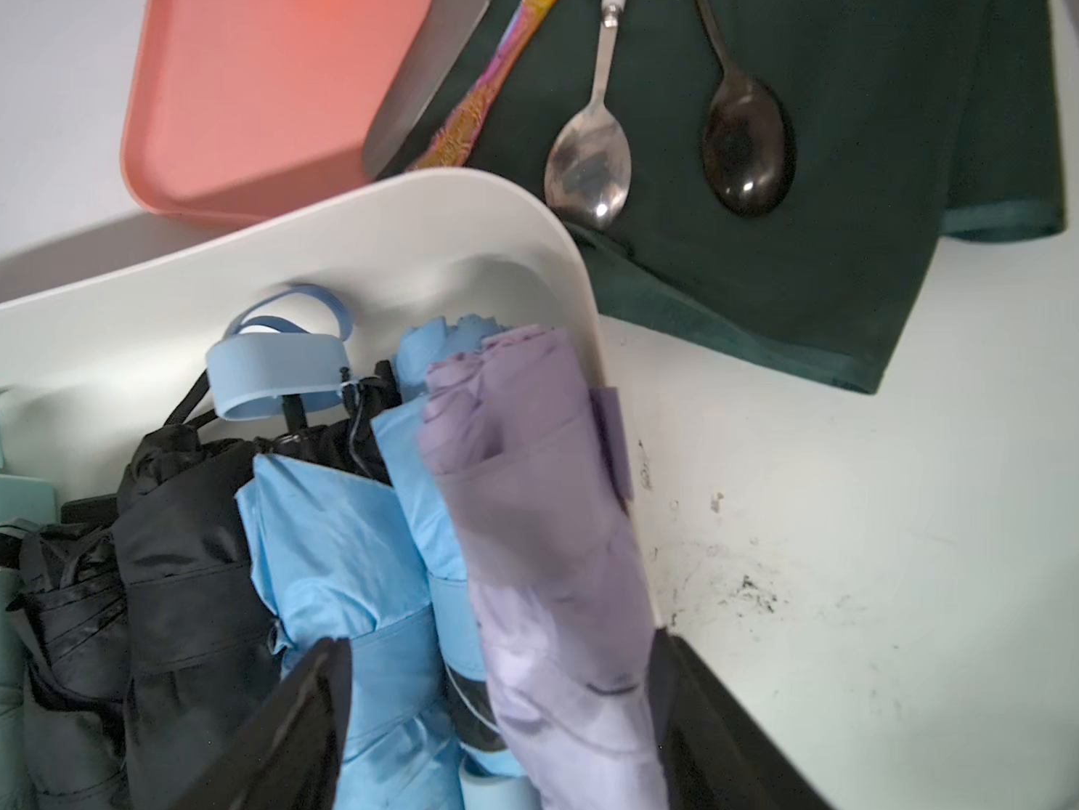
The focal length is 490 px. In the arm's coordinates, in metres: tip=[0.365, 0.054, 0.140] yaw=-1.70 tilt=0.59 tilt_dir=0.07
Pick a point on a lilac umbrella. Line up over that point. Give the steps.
Lilac umbrella: pixel (550, 556)
Spot straight below the gripper: (512, 613)
Error right in the image ≈ 0.009 m
Error up in the image ≈ 0.013 m
Image right, in the arm's axes = (cos(yaw), sin(yaw)) = (cos(-1.70), sin(-1.70)) = (-0.129, -0.992)
Image up, in the arm's axes = (-sin(yaw), cos(yaw)) = (0.992, -0.129)
Move = error right × image right + error up × image up = 0.009 × (-0.129, -0.992) + 0.013 × (0.992, -0.129) = (0.012, -0.011) m
Target = tip + move = (0.365, 0.054) + (0.012, -0.011) = (0.377, 0.043) m
Length of the move = √(0.012² + (-0.011)²) = 0.016 m
Lined up before moving (within 0.02 m)? 0.016 < 0.02, so yes
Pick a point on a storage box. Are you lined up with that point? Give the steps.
Storage box: pixel (174, 313)
Spot straight below the gripper: (512, 613)
Error right in the image ≈ -0.153 m
Error up in the image ≈ 0.091 m
Image right, in the arm's axes = (cos(yaw), sin(yaw)) = (cos(-1.70), sin(-1.70)) = (-0.129, -0.992)
Image up, in the arm's axes = (-sin(yaw), cos(yaw)) = (0.992, -0.129)
Move = error right × image right + error up × image up = -0.153 × (-0.129, -0.992) + 0.091 × (0.992, -0.129) = (0.110, 0.140) m
Target = tip + move = (0.365, 0.054) + (0.110, 0.140) = (0.475, 0.194) m
Length of the move = √(0.110² + 0.140²) = 0.178 m
Lined up (within 0.02 m)? 0.178 ≥ 0.02, so no
